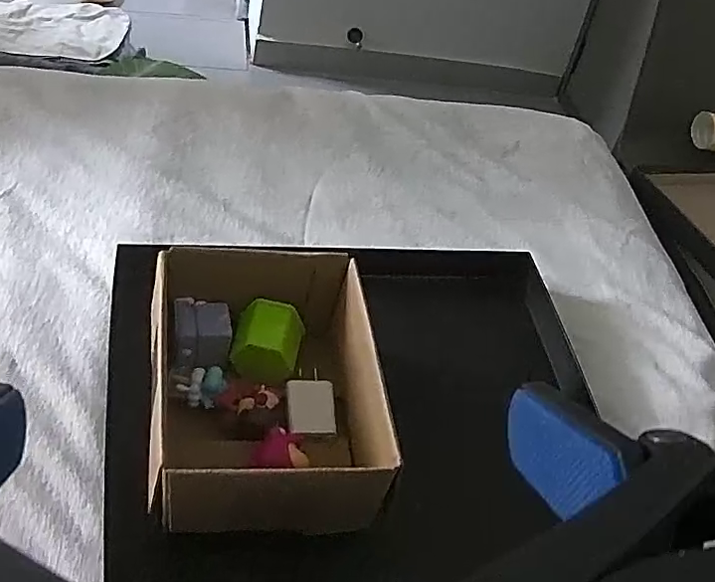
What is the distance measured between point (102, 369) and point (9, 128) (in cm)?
37.9

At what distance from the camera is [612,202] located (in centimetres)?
88.9

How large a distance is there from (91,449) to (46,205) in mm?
298

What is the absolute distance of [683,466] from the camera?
0.09m

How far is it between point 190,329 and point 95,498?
0.480 feet

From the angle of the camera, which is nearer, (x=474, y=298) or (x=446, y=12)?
(x=474, y=298)

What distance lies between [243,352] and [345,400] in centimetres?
8.7

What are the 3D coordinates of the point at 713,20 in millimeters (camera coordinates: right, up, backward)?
(570, 404, -1014)

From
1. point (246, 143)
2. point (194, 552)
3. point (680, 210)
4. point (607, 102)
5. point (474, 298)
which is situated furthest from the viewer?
point (607, 102)

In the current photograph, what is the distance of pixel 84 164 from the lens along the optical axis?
2.480ft

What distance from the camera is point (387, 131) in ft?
2.98

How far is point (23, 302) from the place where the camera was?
0.60m

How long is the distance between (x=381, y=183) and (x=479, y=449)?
353 millimetres

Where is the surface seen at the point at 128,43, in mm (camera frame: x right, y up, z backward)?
(-598, 650, -1816)

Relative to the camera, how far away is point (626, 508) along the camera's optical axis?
0.269 feet

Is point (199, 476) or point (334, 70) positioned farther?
point (334, 70)

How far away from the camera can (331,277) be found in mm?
583

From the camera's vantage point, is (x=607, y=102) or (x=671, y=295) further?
(x=607, y=102)

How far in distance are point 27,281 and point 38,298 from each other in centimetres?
2.7

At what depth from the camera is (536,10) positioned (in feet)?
6.12

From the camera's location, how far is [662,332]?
2.402 ft

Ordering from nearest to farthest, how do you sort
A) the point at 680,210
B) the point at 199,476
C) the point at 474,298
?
the point at 199,476 < the point at 474,298 < the point at 680,210

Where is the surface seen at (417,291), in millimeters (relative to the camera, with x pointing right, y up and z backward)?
(57, -1, -707)
